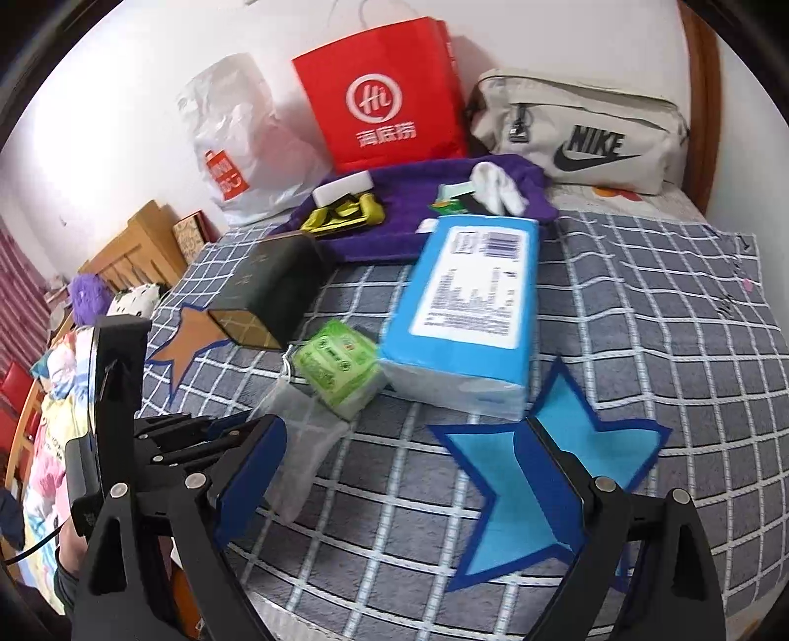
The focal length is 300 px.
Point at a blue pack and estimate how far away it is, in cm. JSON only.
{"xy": [469, 315], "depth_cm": 17.9}
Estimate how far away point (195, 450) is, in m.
0.144
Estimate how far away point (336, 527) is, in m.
0.169
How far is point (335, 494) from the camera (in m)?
0.184
